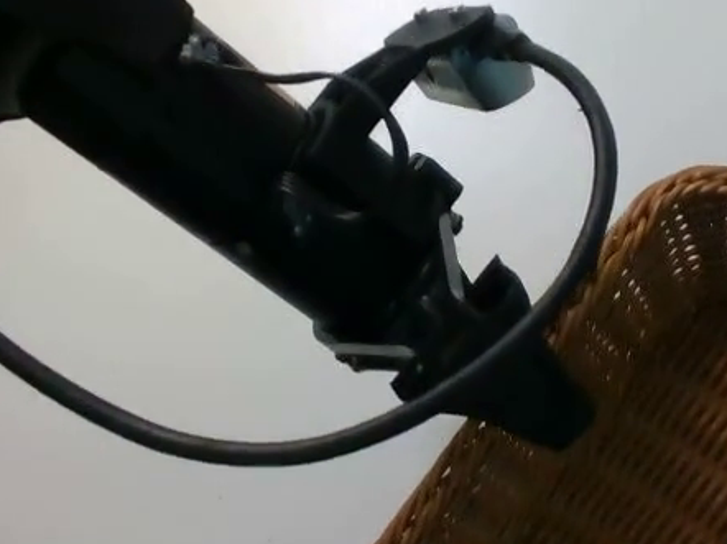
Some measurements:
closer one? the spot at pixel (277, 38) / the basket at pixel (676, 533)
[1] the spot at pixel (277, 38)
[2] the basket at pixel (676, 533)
[2] the basket at pixel (676, 533)
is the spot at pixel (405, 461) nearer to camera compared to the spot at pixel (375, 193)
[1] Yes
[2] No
[2] No
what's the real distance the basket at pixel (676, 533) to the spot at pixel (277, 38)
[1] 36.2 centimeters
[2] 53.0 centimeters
[1] 36.2 centimeters
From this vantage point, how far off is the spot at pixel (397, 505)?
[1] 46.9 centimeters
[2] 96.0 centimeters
[1] 46.9 centimeters
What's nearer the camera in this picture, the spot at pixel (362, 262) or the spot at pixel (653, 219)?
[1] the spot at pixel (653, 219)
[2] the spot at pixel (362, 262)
[2] the spot at pixel (362, 262)
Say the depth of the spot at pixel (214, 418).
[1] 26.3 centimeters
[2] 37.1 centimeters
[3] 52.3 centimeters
[3] 52.3 centimeters
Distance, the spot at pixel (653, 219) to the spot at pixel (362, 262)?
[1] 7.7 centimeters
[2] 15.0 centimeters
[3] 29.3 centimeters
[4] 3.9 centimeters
[2] 15.0 centimeters
